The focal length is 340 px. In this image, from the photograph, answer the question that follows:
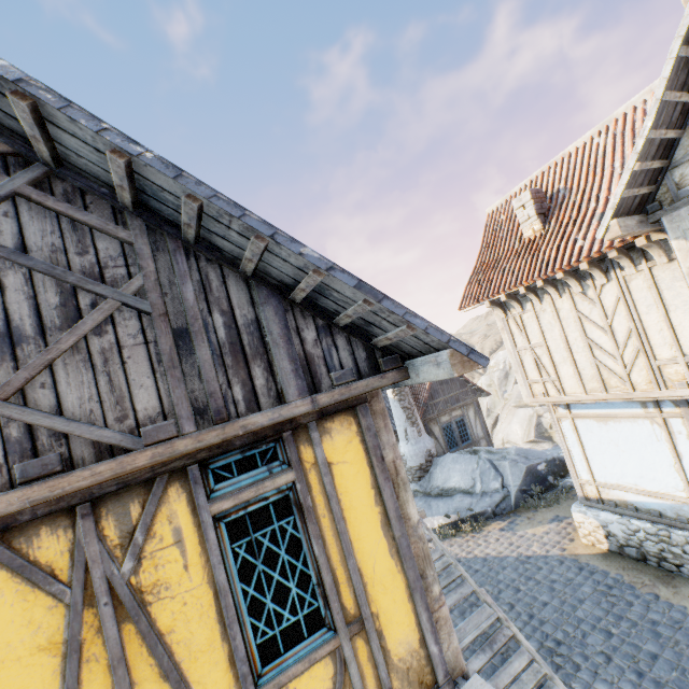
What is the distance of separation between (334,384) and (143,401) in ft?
4.94

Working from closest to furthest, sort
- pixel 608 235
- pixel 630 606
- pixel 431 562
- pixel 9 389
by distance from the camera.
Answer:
pixel 9 389
pixel 431 562
pixel 608 235
pixel 630 606

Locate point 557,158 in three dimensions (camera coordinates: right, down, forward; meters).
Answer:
(5.64, -4.93, 9.14)

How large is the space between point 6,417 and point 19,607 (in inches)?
48.3

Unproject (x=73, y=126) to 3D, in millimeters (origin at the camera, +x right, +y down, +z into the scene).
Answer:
(-1687, -1358, 2146)

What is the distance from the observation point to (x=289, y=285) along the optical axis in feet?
9.93

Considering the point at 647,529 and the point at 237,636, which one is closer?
the point at 237,636

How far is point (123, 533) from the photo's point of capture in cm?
250

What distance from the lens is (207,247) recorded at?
290 cm

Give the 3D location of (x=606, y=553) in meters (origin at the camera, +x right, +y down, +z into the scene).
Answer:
(6.56, 5.24, 8.62)

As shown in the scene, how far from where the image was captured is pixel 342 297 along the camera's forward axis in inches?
114

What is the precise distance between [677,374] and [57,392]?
894cm

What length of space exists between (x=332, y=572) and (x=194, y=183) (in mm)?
3318

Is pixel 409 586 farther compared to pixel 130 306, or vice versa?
pixel 409 586

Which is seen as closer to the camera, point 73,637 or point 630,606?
point 73,637

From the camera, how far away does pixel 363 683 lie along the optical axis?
2977mm

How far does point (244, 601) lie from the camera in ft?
8.96

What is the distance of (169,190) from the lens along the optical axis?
239 cm

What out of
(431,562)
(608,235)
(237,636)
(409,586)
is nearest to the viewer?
(237,636)

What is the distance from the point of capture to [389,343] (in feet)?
11.1

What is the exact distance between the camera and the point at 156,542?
257 cm

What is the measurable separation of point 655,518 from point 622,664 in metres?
3.22

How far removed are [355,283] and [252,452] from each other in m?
1.70
